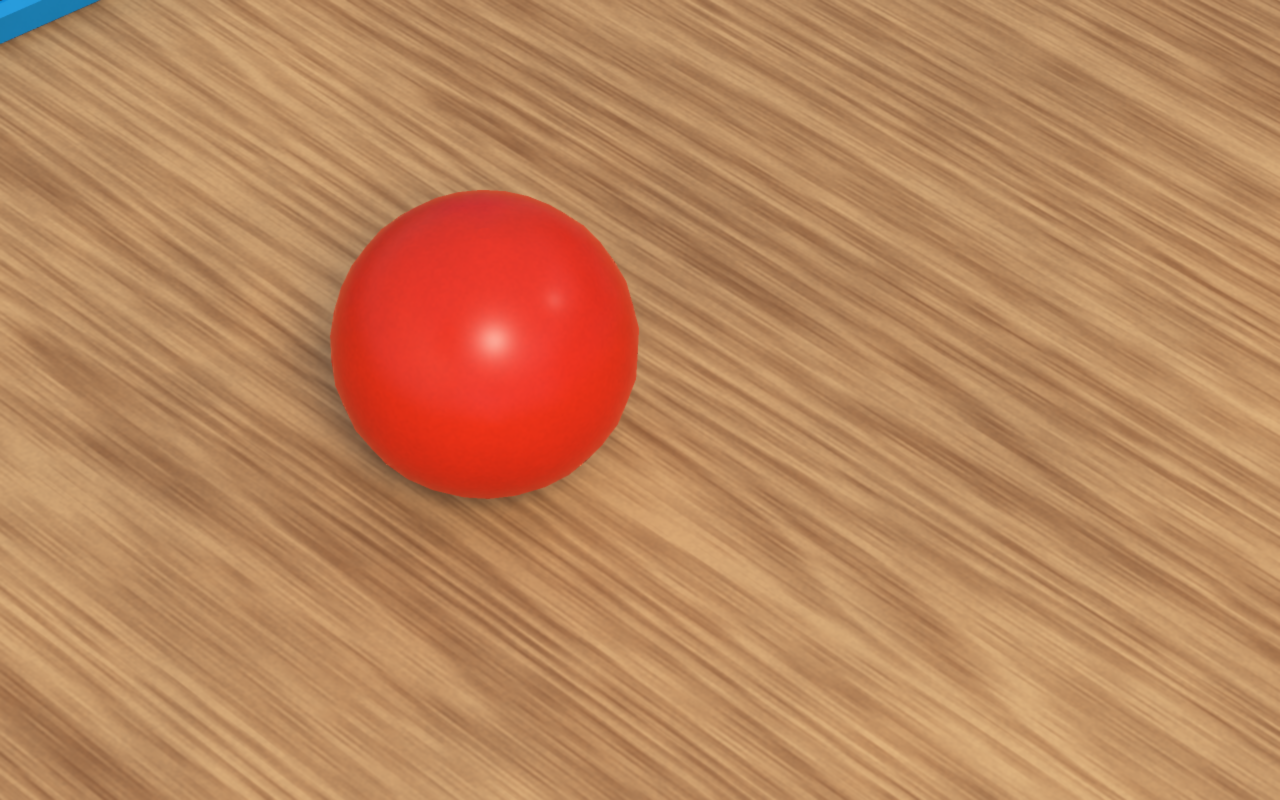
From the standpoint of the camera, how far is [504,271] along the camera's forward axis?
1.390ft

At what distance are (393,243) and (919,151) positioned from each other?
10.9 cm

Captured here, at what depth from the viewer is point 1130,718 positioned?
429 mm

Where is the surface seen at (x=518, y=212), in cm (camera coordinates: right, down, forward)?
(-1.6, -2.5, 43.2)

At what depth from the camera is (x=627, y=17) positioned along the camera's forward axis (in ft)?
1.721

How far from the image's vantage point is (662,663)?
433 millimetres

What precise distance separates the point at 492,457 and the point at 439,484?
0.037 ft

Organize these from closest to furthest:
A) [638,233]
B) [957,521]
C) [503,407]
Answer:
[503,407] → [957,521] → [638,233]

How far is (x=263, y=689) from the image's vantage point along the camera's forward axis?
42.7 cm

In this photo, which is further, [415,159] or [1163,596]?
[415,159]

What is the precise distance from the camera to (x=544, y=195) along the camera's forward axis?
49.5 cm

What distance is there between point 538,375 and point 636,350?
0.020 meters

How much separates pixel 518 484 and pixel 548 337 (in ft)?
0.076

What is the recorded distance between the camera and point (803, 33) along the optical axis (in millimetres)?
523

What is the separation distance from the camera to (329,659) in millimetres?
431

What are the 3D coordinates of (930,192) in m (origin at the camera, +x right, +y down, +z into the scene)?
(0.045, -0.032, 0.498)

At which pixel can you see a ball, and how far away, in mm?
[484, 344], 421 mm

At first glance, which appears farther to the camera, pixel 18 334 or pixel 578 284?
pixel 18 334
